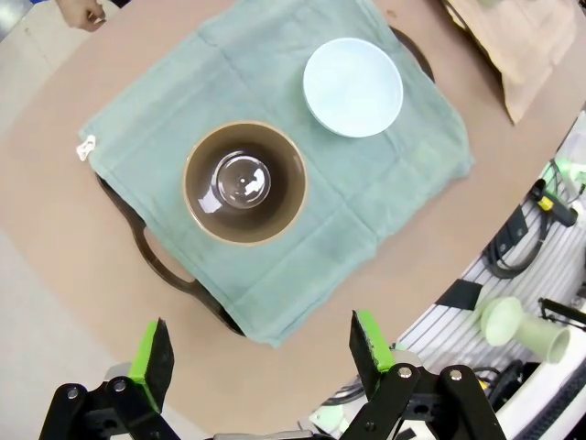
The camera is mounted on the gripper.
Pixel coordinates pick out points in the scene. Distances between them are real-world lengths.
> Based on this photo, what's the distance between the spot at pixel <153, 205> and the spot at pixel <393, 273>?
Around 317 mm.
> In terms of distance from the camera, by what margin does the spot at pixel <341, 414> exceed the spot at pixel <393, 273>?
159 mm behind.
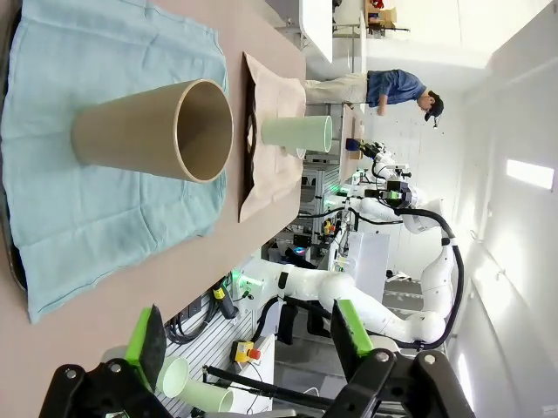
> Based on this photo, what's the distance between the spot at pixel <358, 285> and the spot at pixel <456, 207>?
Around 2591 mm.
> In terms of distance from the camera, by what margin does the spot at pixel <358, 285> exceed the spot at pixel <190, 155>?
2299 mm behind.
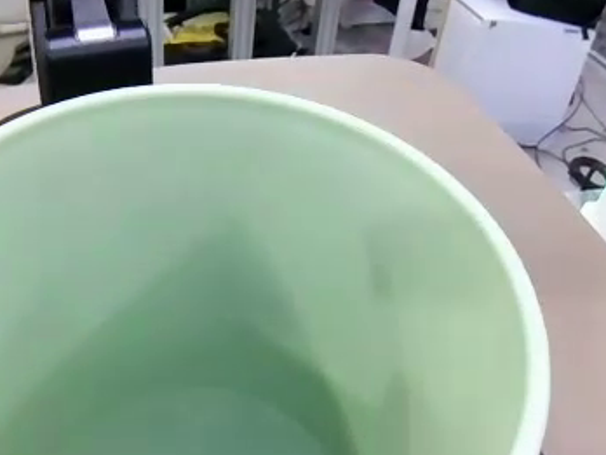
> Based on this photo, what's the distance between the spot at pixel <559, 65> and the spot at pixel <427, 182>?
Around 2142 mm.
